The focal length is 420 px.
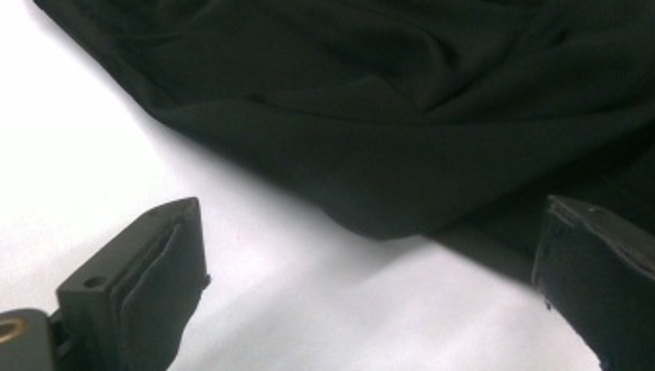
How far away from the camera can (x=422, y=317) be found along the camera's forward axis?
5.24 inches

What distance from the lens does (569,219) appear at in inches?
3.44

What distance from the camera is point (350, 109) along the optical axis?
0.545ft

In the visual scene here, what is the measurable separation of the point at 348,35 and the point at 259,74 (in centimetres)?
4.8

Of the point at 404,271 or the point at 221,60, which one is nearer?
the point at 404,271

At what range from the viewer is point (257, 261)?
137mm

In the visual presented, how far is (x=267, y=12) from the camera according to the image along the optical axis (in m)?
0.20

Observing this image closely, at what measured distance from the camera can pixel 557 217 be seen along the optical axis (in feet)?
0.30

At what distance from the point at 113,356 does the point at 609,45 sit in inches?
7.47

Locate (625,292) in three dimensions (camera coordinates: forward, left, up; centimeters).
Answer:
(7.2, -5.2, -1.9)

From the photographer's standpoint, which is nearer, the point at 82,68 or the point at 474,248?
the point at 474,248

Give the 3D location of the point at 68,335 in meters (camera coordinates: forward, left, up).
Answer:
(0.064, 0.040, -0.023)

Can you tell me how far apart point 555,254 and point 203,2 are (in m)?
0.18

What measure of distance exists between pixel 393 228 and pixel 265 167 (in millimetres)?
51

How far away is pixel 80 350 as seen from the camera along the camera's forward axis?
63 mm

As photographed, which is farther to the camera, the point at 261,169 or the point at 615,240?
the point at 261,169

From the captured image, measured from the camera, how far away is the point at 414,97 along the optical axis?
175 millimetres
